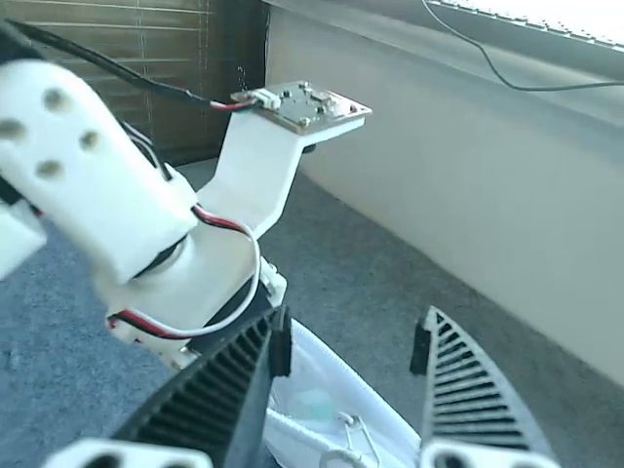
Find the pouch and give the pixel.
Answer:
(331, 420)

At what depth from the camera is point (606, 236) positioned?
16.09 inches

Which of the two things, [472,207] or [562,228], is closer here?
[562,228]

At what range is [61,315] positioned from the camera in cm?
42.3

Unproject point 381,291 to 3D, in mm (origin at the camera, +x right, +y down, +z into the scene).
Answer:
(67, 66, 509)

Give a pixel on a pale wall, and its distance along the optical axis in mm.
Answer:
(468,166), 488 mm

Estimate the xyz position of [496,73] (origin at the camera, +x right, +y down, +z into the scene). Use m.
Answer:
(0.150, -0.139, 0.383)

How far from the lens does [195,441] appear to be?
0.081 m

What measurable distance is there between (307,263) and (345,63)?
0.262m

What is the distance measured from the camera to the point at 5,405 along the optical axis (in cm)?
34.7

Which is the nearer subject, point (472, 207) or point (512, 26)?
point (512, 26)

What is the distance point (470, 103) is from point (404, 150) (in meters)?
0.106

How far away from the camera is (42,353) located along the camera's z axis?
1.274 feet

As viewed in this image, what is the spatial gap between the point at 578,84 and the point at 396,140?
0.225 meters

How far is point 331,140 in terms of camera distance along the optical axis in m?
0.635

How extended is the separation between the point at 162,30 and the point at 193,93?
0.319 feet

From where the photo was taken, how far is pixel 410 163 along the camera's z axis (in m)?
0.545

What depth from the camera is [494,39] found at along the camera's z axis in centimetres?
39.3

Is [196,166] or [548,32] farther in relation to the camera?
[196,166]
